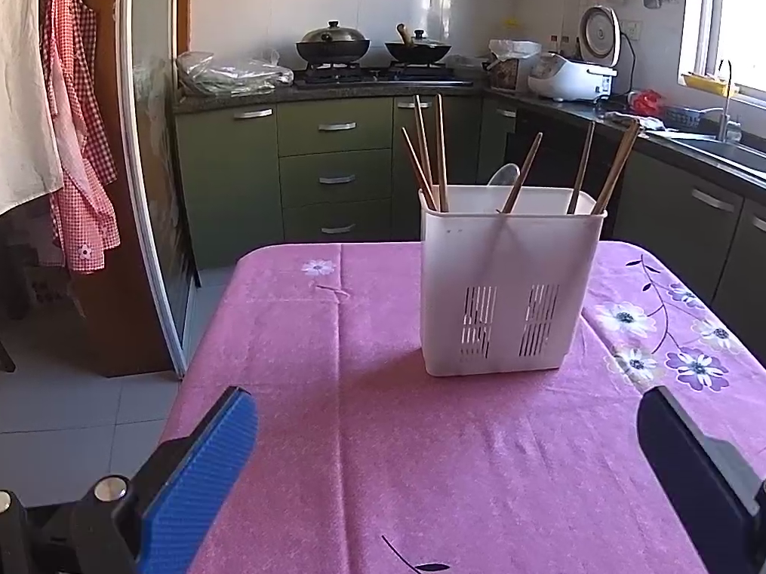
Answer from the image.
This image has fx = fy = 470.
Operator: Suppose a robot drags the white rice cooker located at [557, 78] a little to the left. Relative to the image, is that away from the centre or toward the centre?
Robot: Toward the centre.
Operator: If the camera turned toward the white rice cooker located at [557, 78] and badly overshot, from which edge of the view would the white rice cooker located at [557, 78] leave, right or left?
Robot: Left.
